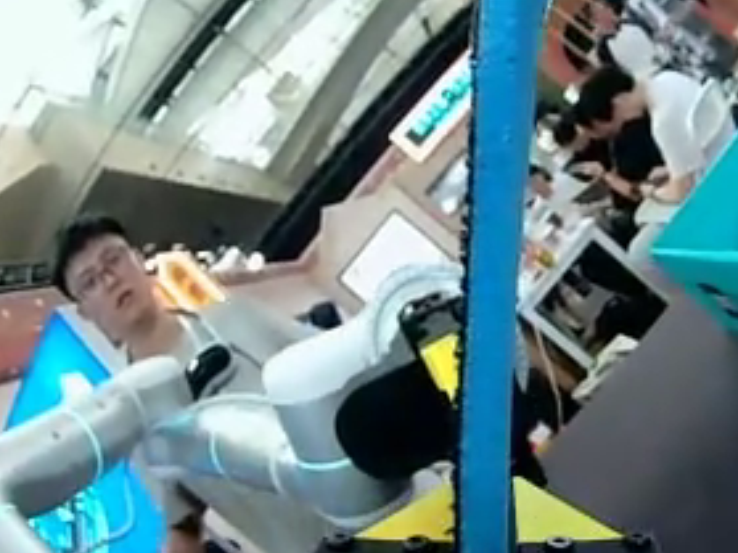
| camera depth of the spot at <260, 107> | 6.7 m |
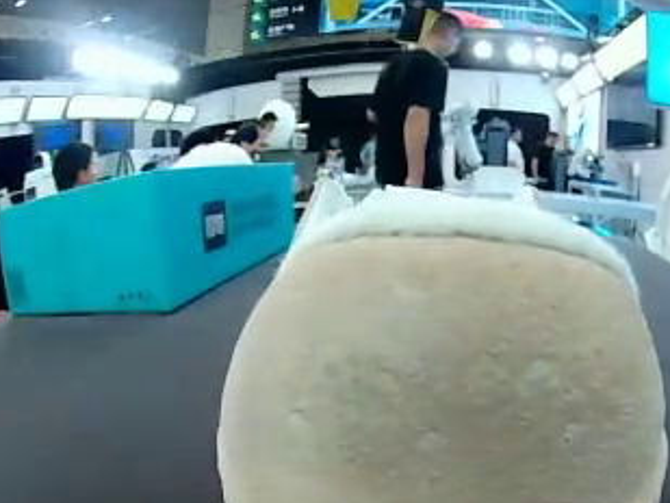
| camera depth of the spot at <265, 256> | 0.7 m |
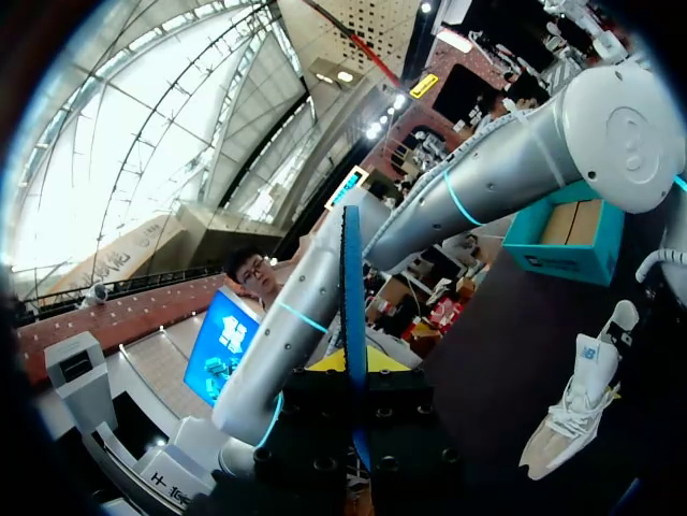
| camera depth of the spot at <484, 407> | 0.4 m |
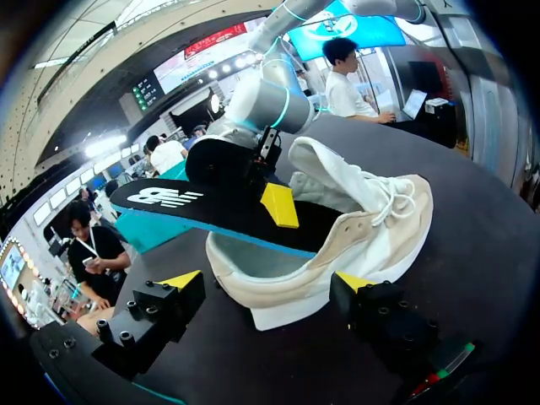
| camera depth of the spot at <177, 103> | 4.8 m |
